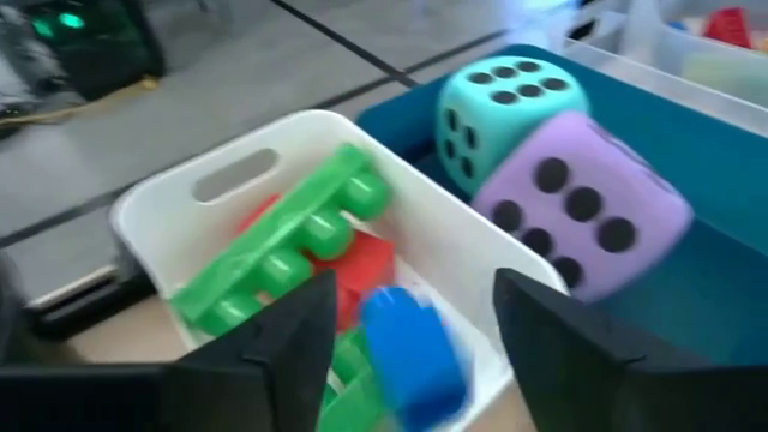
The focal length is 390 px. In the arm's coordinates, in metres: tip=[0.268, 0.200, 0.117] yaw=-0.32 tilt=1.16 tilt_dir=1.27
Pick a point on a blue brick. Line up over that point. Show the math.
Blue brick: pixel (411, 349)
Going straight down, the gripper lands at: (421, 360)
Gap right in the picture ≈ -0.004 m
Gap up in the picture ≈ 0.005 m
Picture right, in the arm's axes = (cos(yaw), sin(yaw)) = (cos(-0.32), sin(-0.32)) = (0.949, -0.315)
Picture up, in the arm's axes = (-sin(yaw), cos(yaw)) = (0.315, 0.949)
Move = gap right × picture right + gap up × picture up = -0.004 × (0.949, -0.315) + 0.005 × (0.315, 0.949) = (-0.002, 0.006) m
Goal = tip + move = (0.268, 0.200) + (-0.002, 0.006) = (0.266, 0.206) m
Length of the move = √((-0.002)² + 0.006²) = 0.006 m
Lined up to begin with (within 0.02 m)? 0.006 < 0.02, so yes
